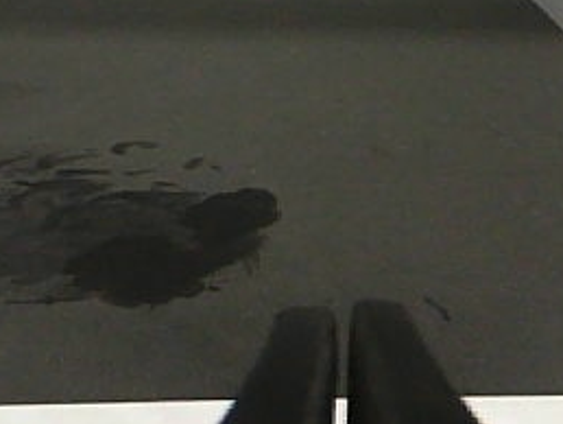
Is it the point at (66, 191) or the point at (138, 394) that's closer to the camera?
the point at (138, 394)
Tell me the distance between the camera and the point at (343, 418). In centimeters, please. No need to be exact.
12 centimetres
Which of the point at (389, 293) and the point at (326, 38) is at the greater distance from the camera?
the point at (326, 38)
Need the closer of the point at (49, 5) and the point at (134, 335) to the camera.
the point at (134, 335)
